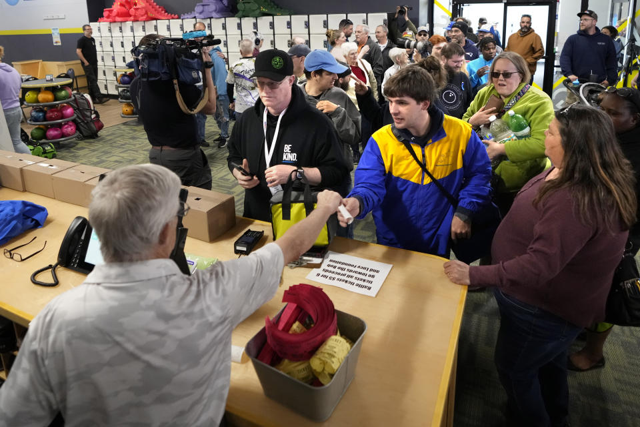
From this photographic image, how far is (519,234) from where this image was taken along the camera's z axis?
1.71 meters

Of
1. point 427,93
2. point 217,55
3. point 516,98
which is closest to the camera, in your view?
point 427,93

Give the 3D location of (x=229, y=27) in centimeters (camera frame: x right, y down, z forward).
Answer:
(-184, -379, 938)

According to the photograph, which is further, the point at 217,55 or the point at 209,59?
the point at 217,55

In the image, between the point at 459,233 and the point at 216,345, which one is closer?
the point at 216,345

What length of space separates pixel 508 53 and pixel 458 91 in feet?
3.00

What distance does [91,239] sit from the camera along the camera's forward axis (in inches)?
80.4

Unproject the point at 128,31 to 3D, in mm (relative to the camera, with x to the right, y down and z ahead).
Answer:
(-4286, -4078, 10320)

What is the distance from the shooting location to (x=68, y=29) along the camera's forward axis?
1148 cm

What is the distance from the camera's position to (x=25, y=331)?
211 centimetres

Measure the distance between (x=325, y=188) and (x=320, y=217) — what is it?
0.89 m

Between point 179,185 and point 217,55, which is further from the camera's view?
point 217,55

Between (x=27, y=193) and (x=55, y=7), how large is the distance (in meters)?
10.9

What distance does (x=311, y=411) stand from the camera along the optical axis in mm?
1247

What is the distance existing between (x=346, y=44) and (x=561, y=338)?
146 inches

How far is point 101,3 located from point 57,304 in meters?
12.7

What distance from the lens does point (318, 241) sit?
2.04m

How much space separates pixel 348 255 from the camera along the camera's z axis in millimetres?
2100

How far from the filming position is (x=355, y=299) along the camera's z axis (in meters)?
1.79

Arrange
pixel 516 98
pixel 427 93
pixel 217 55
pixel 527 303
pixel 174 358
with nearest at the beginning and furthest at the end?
pixel 174 358
pixel 527 303
pixel 427 93
pixel 516 98
pixel 217 55

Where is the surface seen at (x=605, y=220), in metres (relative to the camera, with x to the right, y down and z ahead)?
(0.91, 0.02, 1.48)

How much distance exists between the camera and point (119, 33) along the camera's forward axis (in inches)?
411

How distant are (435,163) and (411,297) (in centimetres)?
69
